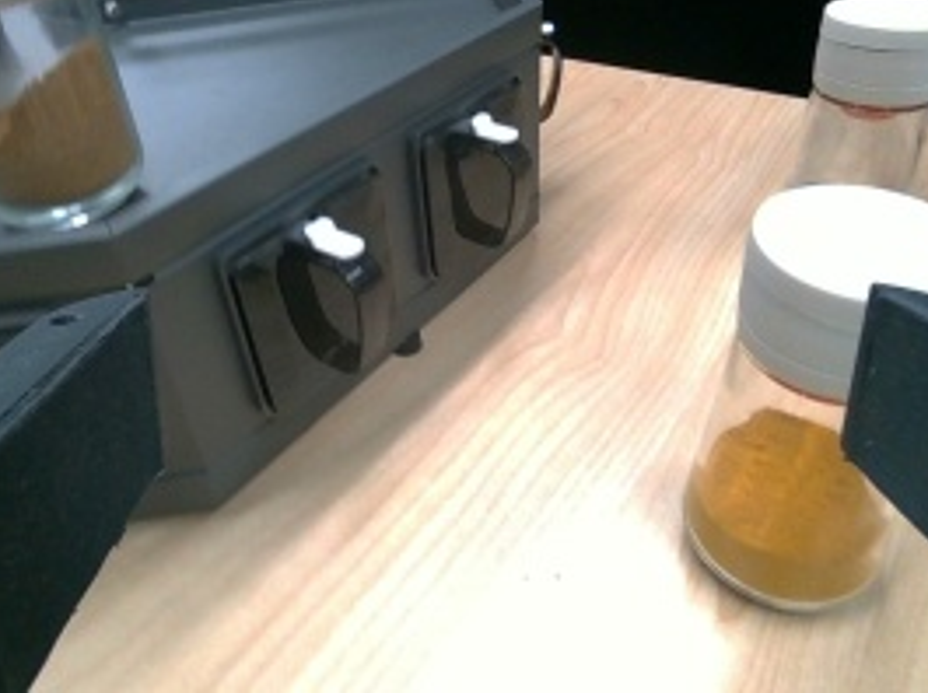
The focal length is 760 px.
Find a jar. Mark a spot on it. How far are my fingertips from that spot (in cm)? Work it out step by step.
Where the fingertips would meet: pixel (485, 324), depth ≈ 11.4 cm
Jar: pixel (789, 519), depth ≈ 24.1 cm
Ahead = object depth − fingertip depth = 24.1 − 11.4 = 12.7 cm
Right of the fingertips ≈ 10.8 cm
Down from the fingertips ≈ 7.1 cm
Distance = √(ahead² + right² + down²) = √(12.7² + 10.8² + 7.1²) = 18.1 cm
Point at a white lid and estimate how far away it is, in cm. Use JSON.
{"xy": [838, 236], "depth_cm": 21.6}
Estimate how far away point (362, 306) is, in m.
0.300
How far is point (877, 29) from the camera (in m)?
0.342
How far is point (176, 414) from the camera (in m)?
0.289
